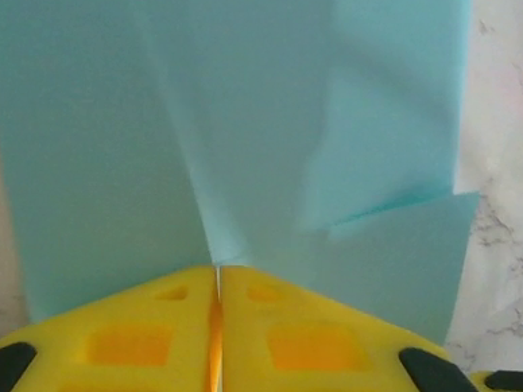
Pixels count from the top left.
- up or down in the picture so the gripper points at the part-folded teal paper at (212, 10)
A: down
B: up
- B
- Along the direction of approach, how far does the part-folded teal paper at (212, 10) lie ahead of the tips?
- 13 mm.
